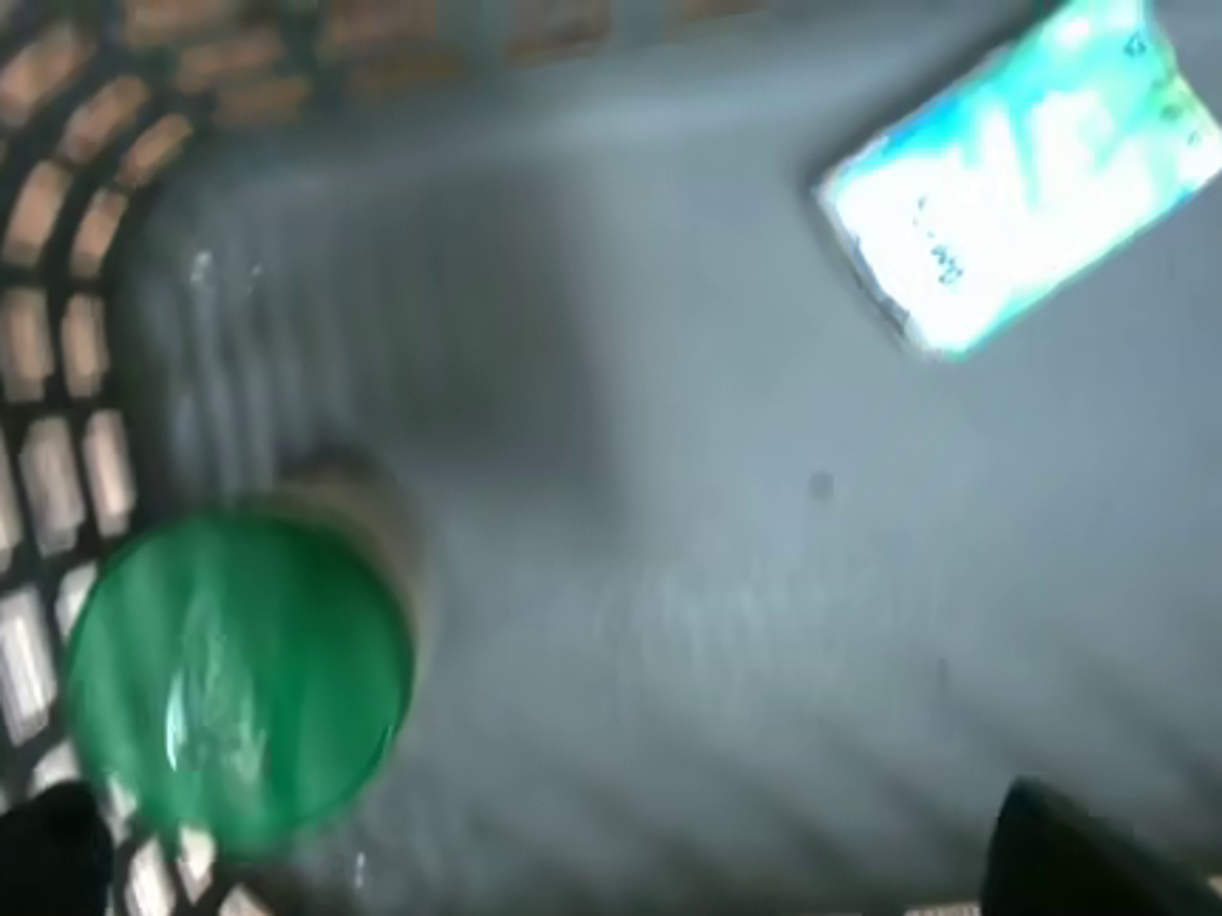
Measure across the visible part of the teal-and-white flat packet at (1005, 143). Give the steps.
Actual size ≈ 5.3 cm
Endpoints: (958, 78), (1092, 265)
Size in pixels = √((1092 - 958)² + (265 - 78)²) = 230 px
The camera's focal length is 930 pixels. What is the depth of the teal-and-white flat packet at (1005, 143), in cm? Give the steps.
Depth = focal length · actual size / size in pixels = 930 · 5.3 / 230 = 21.4 cm
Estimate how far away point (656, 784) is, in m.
0.26
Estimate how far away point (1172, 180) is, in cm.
20.5
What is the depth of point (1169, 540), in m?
0.24
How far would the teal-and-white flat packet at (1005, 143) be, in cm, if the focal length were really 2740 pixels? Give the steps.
Depth = focal length · actual size / size in pixels = 2740 · 5.3 / 230 = 63.1 cm
